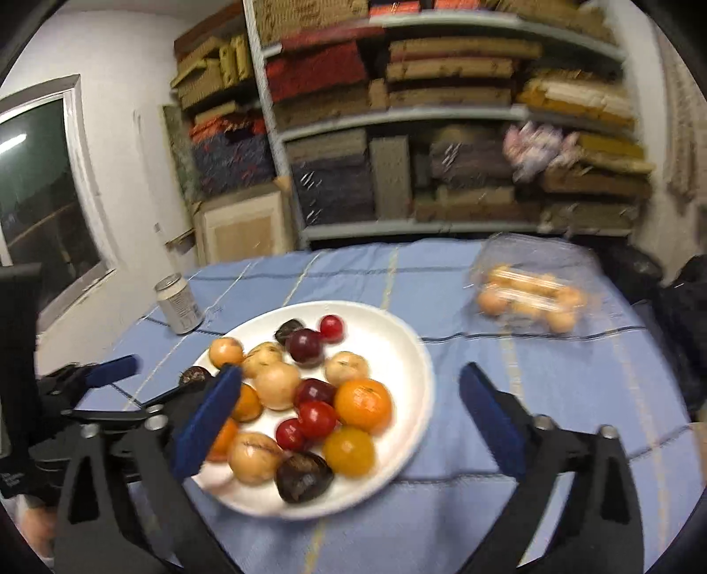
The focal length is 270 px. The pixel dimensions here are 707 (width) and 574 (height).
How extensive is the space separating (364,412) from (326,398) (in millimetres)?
36

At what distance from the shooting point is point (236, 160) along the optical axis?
1.293m

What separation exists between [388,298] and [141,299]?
1.361 metres

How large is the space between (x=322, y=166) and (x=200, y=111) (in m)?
0.975

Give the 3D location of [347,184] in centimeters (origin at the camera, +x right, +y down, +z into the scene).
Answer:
(-0.6, -49.6, 120.7)

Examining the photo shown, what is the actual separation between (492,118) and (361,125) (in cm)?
60.9

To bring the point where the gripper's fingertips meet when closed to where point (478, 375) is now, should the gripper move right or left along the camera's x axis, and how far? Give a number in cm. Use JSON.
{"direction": "right", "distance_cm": 5.0}

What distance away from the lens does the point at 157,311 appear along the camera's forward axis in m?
0.470

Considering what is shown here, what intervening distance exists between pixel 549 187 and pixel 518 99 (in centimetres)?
41.9

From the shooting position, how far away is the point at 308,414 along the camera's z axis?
0.179 m

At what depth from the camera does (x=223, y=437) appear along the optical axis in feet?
0.605

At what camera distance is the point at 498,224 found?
105.9 centimetres

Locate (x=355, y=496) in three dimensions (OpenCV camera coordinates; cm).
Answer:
(0.4, 13.1, 13.6)

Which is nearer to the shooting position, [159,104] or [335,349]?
[335,349]

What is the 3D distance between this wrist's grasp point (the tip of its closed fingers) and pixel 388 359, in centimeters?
14.4

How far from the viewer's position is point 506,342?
10.47 inches

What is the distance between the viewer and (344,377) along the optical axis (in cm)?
22.9

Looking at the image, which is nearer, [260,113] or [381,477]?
[381,477]

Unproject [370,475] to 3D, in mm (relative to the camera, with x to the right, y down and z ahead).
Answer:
(15, 130, 158)

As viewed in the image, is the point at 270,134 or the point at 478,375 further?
the point at 270,134

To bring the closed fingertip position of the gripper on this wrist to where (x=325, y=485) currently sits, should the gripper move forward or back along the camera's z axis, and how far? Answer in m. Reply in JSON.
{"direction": "forward", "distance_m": 0.025}

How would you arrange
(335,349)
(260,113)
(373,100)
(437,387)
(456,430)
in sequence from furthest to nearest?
(260,113)
(373,100)
(335,349)
(437,387)
(456,430)

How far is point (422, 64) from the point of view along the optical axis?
2.582 feet

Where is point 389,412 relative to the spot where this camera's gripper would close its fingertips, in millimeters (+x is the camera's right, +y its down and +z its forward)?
(30, 56, 62)

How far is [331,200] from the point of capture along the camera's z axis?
1266 mm

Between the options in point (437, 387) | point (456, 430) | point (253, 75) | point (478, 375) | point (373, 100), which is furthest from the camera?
point (253, 75)

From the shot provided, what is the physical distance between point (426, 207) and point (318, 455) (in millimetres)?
1152
